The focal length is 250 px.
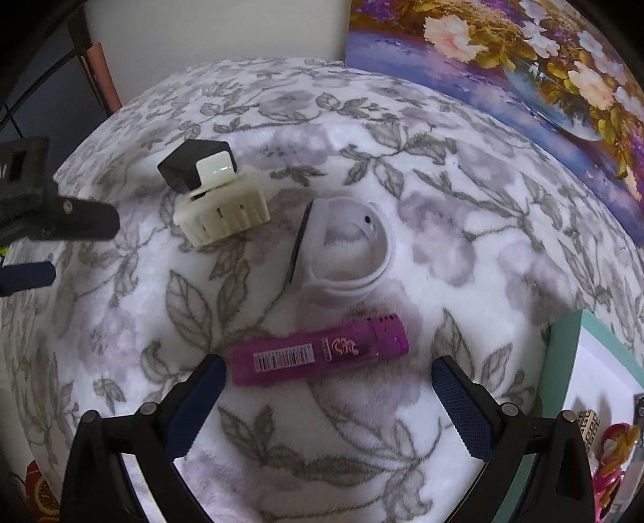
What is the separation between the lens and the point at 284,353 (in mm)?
105

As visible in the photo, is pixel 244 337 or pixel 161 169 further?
pixel 161 169

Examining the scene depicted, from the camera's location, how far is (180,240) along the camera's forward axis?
0.466 ft

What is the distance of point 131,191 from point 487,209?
30.5 centimetres

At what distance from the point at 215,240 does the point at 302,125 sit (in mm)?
115

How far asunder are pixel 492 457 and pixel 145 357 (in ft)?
0.539

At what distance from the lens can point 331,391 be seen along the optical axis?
0.106 m

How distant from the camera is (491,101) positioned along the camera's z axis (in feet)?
0.679

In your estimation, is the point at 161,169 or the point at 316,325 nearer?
the point at 316,325

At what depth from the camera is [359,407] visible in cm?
10.2

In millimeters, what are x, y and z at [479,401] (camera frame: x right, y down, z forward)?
(54, 42, 68)

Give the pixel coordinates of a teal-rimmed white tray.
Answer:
(564, 362)

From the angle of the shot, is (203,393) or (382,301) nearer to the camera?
(203,393)

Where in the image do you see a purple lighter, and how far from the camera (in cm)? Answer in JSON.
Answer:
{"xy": [318, 352], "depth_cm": 10.4}

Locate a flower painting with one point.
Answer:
[523,48]

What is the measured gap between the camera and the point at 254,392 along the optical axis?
0.106 metres

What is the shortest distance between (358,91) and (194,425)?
0.333 metres

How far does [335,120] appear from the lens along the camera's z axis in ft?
0.634

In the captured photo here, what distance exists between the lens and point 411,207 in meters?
0.147

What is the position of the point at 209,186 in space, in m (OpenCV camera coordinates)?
(-0.072, -0.060, 0.133)
